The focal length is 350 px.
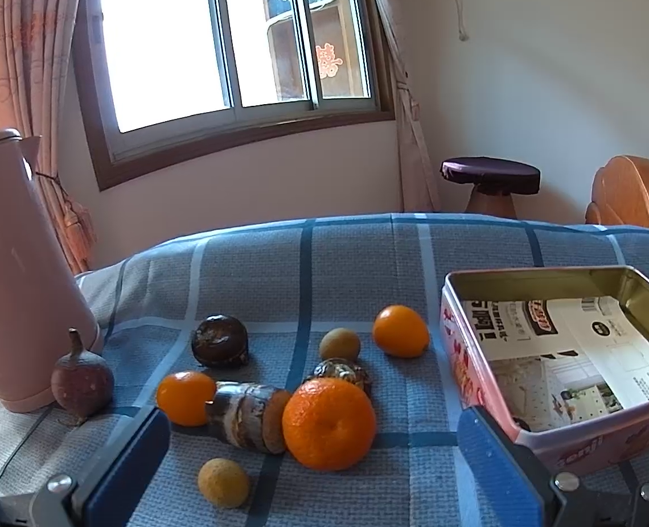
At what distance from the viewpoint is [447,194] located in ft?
8.01

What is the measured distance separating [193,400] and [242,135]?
1.26 meters

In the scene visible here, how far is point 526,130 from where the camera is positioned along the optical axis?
1.96 metres

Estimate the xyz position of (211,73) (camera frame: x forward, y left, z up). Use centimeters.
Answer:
(120.0, 43.8, 78.0)

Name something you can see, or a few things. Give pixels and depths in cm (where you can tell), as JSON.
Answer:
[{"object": "big orange", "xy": [328, 424], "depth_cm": 14.9}, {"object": "small tan fruit", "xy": [224, 482], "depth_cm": 13.5}, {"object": "greenish fruit", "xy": [339, 344], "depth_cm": 22.9}, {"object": "dark round fruit", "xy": [220, 340], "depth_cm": 24.0}, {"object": "purple stemmed fruit", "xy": [81, 385], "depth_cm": 18.8}, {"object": "dark mottled fruit", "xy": [338, 373]}]

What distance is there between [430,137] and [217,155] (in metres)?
1.74

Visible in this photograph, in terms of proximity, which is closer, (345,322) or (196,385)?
(196,385)

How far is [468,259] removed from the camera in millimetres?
284

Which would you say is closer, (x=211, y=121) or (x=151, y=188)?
(x=151, y=188)

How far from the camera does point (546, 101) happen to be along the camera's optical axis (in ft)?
5.87

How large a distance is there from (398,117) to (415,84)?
1.268 ft

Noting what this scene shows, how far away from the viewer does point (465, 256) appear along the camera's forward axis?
28.5cm

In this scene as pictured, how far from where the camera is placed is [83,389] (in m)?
0.19

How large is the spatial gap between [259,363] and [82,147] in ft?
3.10

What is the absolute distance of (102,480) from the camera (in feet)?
0.19

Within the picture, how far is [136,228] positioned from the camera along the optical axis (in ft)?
3.26

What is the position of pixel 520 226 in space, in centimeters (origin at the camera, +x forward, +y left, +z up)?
(29.2, -18.4, 4.0)

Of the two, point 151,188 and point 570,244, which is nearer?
point 570,244
